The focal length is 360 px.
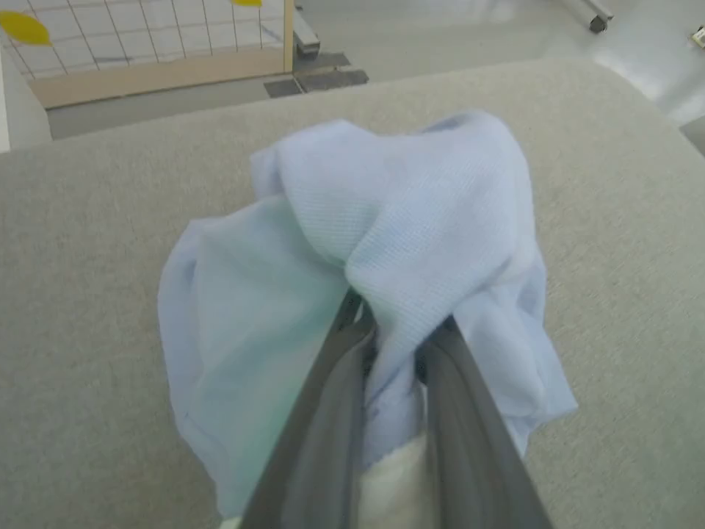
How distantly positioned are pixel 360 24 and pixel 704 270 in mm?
970

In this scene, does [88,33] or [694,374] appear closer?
[694,374]

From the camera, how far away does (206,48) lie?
0.683 meters

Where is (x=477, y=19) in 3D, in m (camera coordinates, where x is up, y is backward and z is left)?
(0.788, -1.071, -0.401)

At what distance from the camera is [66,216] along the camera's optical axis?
21.2 centimetres

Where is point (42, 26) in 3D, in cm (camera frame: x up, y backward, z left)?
(36.6, -54.6, 47.8)

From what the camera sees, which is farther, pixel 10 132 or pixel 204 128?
pixel 10 132

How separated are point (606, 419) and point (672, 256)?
183 mm

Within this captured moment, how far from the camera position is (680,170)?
35.9 cm

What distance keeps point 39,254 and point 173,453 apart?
5.11 inches

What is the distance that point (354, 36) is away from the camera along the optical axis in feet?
2.995

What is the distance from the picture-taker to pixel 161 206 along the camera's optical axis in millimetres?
224

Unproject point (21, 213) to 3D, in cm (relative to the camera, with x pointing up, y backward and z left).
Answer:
(2.9, -20.9, 18.7)

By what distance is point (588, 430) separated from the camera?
206 mm

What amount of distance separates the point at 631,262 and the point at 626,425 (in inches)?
5.27

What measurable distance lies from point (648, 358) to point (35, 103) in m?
0.911

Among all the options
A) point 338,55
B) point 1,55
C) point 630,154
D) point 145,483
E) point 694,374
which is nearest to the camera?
point 145,483

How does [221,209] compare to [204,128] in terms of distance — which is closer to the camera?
[221,209]

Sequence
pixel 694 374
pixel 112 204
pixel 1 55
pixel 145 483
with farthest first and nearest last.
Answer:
1. pixel 1 55
2. pixel 694 374
3. pixel 112 204
4. pixel 145 483

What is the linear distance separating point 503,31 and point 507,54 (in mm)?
115

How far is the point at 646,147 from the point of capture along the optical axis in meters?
0.360

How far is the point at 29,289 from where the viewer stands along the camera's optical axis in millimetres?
190

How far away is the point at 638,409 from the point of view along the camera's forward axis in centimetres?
21.8
